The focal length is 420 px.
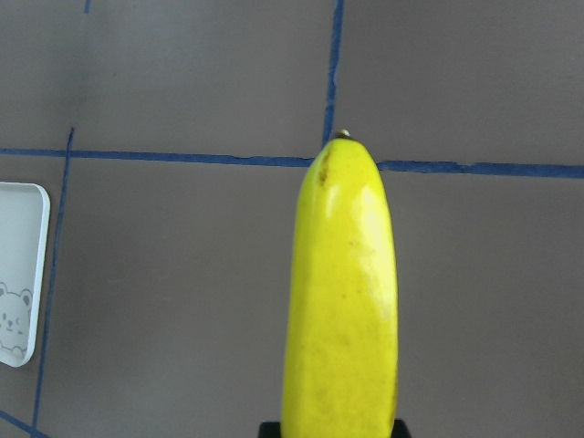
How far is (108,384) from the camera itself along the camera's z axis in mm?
536

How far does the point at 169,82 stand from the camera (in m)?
0.525

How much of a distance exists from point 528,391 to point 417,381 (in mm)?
85

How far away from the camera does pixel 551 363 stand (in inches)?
12.71

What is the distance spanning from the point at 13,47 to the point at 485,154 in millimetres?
745

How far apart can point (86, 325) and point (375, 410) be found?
1.791 feet

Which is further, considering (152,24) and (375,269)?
(152,24)

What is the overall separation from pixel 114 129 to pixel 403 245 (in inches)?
16.19

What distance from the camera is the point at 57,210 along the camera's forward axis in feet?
1.991

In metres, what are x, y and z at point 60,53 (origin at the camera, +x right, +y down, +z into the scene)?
(-0.349, -0.247, 0.632)

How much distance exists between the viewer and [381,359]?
0.116m

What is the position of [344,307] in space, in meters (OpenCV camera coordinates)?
(0.014, 0.025, 0.118)

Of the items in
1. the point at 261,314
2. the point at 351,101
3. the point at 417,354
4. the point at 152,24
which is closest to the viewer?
the point at 417,354

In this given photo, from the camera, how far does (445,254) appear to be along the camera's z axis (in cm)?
36.3

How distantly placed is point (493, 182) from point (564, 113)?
7.3cm

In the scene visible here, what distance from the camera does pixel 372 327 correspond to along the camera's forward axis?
11.7cm

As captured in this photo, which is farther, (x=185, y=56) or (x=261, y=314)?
(x=185, y=56)

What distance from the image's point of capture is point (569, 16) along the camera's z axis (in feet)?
1.096

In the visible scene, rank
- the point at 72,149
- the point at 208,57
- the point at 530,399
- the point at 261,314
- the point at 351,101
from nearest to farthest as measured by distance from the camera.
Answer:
the point at 530,399 → the point at 351,101 → the point at 261,314 → the point at 208,57 → the point at 72,149

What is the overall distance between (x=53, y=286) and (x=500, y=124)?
59.6 centimetres

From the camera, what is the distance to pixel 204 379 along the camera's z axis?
468 mm

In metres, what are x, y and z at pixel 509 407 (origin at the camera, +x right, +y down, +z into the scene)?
(0.171, 0.150, 0.333)

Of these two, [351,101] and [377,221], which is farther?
[351,101]
